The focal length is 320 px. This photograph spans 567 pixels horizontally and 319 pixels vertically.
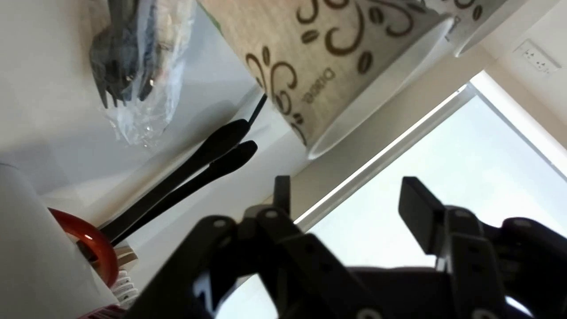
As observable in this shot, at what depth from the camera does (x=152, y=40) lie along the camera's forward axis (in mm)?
181

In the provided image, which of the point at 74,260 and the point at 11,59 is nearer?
the point at 11,59

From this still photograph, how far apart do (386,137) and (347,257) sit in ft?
1.341

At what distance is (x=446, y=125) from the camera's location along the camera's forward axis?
109.5 cm

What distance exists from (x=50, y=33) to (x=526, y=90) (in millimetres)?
1225

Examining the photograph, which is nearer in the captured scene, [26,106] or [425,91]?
[26,106]

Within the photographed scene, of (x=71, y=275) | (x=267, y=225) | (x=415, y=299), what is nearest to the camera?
(x=415, y=299)

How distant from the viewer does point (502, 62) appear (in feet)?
3.326

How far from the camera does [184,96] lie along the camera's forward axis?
267 mm

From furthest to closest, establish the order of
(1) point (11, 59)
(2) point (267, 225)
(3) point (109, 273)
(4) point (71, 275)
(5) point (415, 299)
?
(3) point (109, 273) → (4) point (71, 275) → (1) point (11, 59) → (2) point (267, 225) → (5) point (415, 299)

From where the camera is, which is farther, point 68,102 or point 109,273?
point 109,273

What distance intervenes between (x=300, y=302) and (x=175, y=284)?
34 mm

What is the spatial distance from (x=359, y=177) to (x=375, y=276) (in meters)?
0.996

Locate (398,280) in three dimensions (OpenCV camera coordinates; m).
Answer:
(0.032, 0.034, 0.092)

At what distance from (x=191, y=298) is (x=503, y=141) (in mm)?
1257

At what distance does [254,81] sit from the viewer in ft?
1.089

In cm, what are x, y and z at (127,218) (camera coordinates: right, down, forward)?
(-17.1, 6.3, 35.3)

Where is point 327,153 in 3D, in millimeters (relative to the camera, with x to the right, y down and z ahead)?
(130, -21, 1009)

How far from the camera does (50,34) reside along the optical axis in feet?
0.502

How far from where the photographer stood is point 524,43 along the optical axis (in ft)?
2.977

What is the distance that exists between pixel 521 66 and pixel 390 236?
2.122 ft

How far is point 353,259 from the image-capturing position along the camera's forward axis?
106.6 cm

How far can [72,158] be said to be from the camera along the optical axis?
237mm
